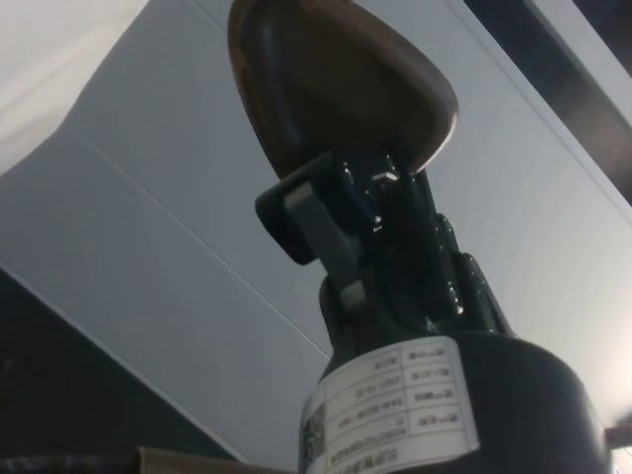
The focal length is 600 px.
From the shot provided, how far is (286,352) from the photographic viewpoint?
1.573 m

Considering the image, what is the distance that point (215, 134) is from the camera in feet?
4.468

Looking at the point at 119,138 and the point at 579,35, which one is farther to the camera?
the point at 579,35

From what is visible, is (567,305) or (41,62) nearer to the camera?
(41,62)

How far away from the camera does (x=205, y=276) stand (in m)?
1.511

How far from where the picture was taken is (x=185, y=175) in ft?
4.615

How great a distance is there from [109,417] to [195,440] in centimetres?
24.4

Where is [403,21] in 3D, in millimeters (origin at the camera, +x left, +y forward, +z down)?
(-180, 1277, -478)

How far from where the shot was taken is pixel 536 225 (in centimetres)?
144.1

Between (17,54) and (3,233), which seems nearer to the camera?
(17,54)

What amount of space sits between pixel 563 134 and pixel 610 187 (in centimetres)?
17.7

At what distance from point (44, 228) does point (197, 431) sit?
70.1 centimetres

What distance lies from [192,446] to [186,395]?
166 mm

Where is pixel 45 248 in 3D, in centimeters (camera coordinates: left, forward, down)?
(68.5, 152.4, 0.2)

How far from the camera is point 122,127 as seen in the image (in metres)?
1.370

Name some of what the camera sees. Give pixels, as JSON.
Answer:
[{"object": "cup", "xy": [336, 83]}]

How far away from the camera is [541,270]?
4.872 feet

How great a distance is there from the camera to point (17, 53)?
513 millimetres
